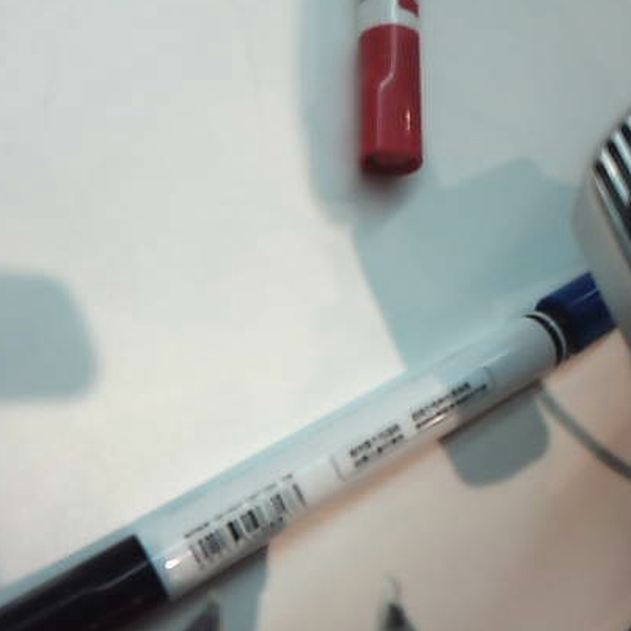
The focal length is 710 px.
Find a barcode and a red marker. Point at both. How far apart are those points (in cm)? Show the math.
Barcode: at (261, 515), depth: about 14.0 cm
Red marker: at (383, 91), depth: about 16.6 cm
Gap in the image plane: about 9.6 cm
Depth gap = 16.6 - 14.0 = 2.6 cm
Total distance = sqrt(gap in the image plane^2 + depth gap^2) = sqrt(9.6^2 + 2.6^2) = 9.9 cm
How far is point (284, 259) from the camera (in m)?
0.163
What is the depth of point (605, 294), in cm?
11.1
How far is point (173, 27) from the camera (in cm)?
15.8
